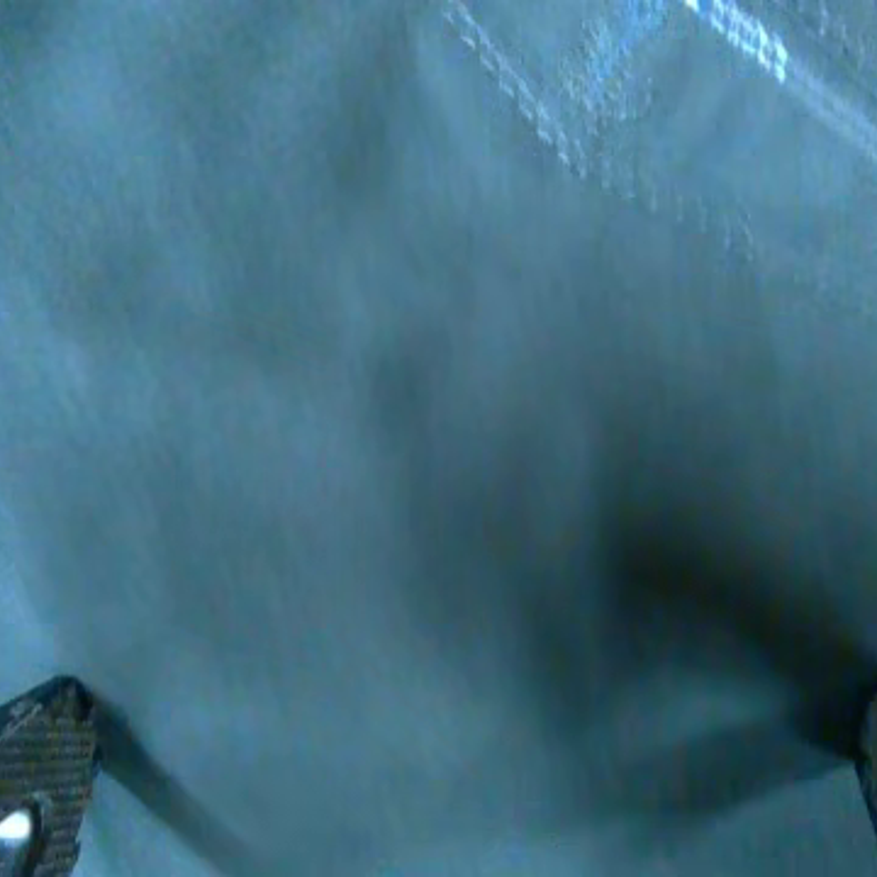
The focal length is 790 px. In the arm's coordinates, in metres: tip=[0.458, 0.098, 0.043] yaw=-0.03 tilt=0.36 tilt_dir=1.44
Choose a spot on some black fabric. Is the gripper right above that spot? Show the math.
Black fabric: at (305, 354)
Going straight down, the gripper lands at: (475, 710)
Gap right in the image ~ -0.019 m
Gap up in the image ~ 0.043 m
Image right, in the arm's axes = (cos(yaw), sin(yaw)) = (cos(-0.03), sin(-0.03)) = (1.000, -0.030)
Image up, in the arm's axes = (-sin(yaw), cos(yaw)) = (0.030, 1.000)
Move = gap right * image right + gap up * image up = -0.019 * (1.000, -0.030) + 0.043 * (0.030, 1.000) = (-0.018, 0.044) m
New position = tip + move = (0.458, 0.098) + (-0.018, 0.044) = (0.440, 0.142) m
Distance to move = sqrt((-0.018)**2 + 0.044**2) = 0.048 m
Lined up (within 0.02 m)? 0.048 >= 0.02, so no
